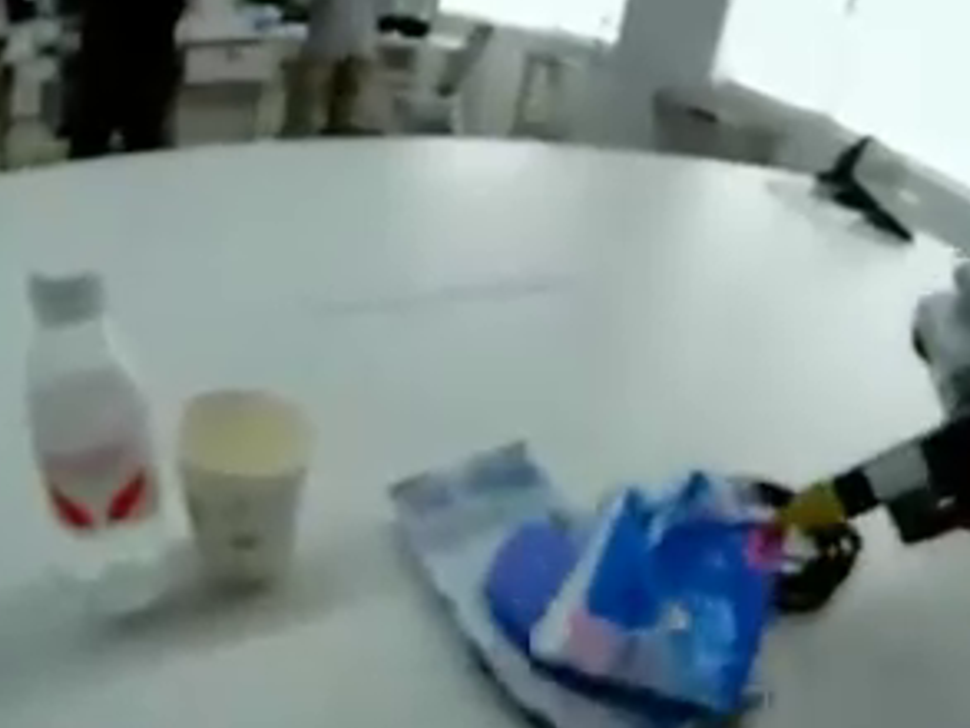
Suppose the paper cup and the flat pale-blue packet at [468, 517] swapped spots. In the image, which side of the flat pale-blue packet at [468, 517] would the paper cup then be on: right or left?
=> right
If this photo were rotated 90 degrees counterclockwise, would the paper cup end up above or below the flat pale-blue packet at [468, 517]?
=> below
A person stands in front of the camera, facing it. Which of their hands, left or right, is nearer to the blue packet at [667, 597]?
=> left
